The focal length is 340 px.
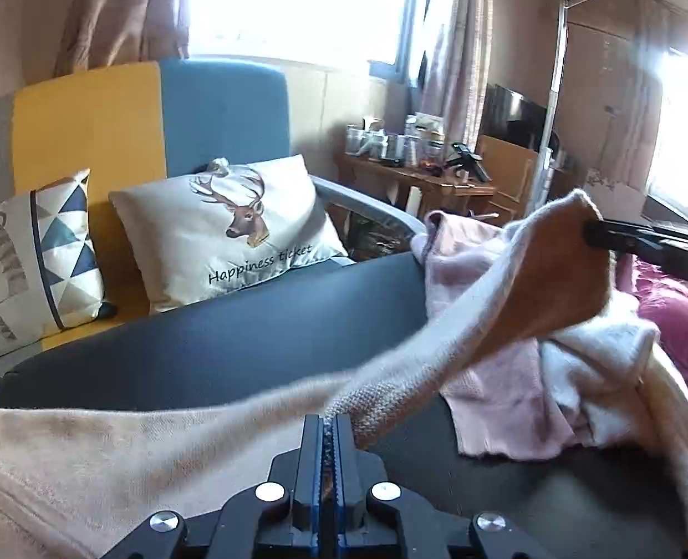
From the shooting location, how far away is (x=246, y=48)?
0.977 meters

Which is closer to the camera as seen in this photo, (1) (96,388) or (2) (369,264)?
(1) (96,388)

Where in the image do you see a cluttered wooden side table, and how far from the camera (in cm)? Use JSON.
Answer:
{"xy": [421, 177], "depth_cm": 111.4}

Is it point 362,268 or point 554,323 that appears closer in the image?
point 554,323

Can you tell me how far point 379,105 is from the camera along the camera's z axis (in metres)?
1.438

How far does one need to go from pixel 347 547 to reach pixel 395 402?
0.248 ft

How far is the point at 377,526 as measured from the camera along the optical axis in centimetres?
6.3

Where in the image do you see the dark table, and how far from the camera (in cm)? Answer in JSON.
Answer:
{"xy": [234, 356], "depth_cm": 28.4}

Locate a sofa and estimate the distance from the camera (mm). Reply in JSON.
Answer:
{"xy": [223, 106], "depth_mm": 777}

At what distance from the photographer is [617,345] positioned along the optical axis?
240 millimetres

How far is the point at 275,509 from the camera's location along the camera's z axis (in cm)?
6.3

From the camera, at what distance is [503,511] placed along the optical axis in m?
0.179

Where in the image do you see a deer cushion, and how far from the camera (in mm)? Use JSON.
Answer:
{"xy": [239, 234], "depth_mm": 699}

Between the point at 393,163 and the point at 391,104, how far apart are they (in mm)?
476

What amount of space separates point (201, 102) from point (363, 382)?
85.9 cm

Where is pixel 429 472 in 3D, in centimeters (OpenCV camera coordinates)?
(6.2, 13.2, 20.7)

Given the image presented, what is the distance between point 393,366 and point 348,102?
143.2cm

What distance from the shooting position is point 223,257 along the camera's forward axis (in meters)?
0.671

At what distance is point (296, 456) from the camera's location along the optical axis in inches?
3.46

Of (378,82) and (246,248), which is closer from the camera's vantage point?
(246,248)

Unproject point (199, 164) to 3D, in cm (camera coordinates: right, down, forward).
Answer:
(-34.9, -29.7, 76.6)

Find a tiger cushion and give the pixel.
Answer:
[1, 273]

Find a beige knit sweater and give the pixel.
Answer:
(29, 461)
